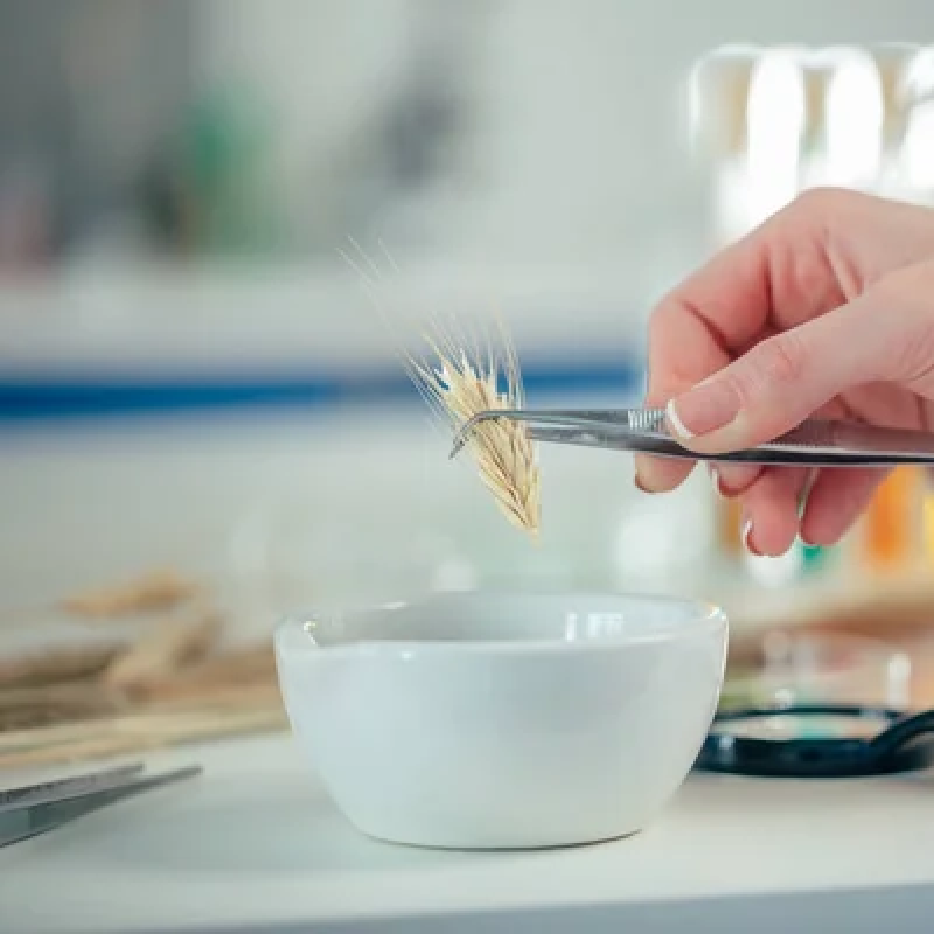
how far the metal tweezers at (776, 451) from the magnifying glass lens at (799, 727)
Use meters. It's about 0.077 m.
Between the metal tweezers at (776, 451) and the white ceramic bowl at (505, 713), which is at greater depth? The metal tweezers is further away.
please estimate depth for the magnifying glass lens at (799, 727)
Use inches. Looks like 28.3 in.
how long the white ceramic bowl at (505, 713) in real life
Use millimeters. I'd say 99 mm.
